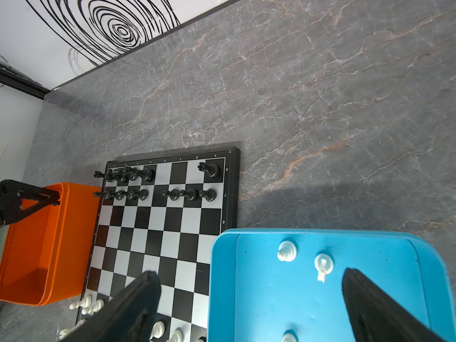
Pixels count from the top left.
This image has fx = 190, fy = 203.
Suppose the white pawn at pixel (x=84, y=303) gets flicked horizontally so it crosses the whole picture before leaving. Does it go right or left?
Right.
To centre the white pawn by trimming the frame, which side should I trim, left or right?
Right.
